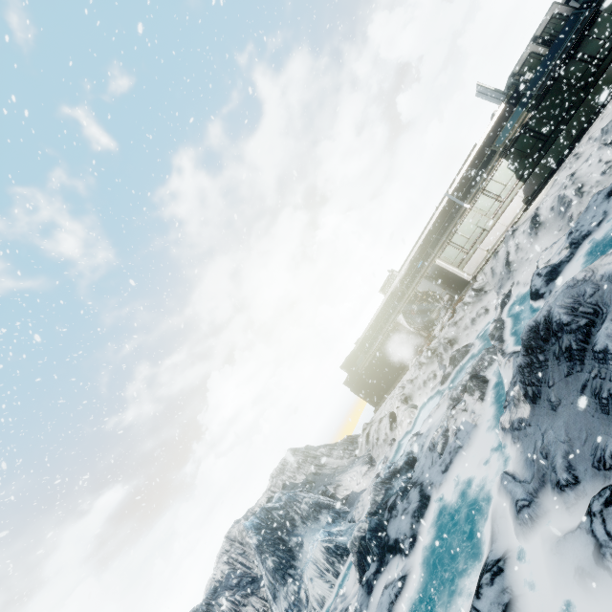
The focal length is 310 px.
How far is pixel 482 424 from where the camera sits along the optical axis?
34.4 ft

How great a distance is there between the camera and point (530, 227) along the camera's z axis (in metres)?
15.6

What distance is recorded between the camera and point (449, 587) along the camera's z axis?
765cm

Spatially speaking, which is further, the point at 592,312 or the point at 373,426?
the point at 373,426

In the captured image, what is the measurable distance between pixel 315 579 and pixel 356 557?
4.76 m

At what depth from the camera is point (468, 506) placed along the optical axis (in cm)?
888

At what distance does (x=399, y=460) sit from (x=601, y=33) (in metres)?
23.4

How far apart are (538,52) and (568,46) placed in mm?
2620

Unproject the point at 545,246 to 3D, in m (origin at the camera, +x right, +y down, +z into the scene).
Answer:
(11.20, -2.80, 14.31)

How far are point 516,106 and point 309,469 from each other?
29.0 meters

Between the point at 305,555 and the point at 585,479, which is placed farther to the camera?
the point at 305,555

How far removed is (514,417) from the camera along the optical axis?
8.38 metres

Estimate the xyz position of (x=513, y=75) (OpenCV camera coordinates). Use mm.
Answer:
(12432, -13867, 18375)

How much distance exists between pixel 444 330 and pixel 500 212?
828cm

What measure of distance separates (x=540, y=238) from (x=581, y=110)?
25.7 feet

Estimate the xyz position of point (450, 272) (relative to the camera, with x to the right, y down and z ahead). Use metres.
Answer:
(10.28, -2.41, 21.70)

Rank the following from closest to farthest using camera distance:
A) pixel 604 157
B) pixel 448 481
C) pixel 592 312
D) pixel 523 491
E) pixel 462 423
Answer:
pixel 592 312 → pixel 523 491 → pixel 448 481 → pixel 462 423 → pixel 604 157

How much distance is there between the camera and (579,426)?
602 centimetres

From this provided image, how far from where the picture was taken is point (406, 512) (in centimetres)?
1098

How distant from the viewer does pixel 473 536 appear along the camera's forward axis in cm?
795

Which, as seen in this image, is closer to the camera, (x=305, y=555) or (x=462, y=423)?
(x=462, y=423)

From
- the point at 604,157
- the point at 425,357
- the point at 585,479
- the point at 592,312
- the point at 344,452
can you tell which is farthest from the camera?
the point at 344,452

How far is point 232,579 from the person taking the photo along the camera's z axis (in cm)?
2052
